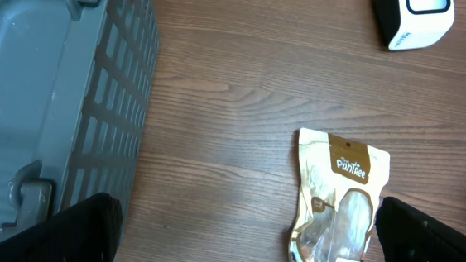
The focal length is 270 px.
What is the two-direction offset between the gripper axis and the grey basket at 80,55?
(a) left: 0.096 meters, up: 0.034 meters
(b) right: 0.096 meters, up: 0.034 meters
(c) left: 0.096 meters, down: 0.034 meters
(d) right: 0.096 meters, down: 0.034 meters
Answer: (a) left: 0.096 meters, up: 0.034 meters
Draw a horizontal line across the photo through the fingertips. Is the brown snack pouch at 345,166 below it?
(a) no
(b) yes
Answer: (a) no
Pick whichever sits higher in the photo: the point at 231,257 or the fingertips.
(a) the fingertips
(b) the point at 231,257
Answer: (a) the fingertips
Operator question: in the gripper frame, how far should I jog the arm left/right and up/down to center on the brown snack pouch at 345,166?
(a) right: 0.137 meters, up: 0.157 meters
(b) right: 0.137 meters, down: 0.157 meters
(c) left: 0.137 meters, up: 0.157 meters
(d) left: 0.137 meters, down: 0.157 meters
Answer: (b) right: 0.137 meters, down: 0.157 meters
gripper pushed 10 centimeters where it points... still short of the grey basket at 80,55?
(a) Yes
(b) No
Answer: (b) No
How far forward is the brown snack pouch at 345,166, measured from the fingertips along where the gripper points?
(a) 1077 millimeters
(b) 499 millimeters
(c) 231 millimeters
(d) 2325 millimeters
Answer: (c) 231 millimeters
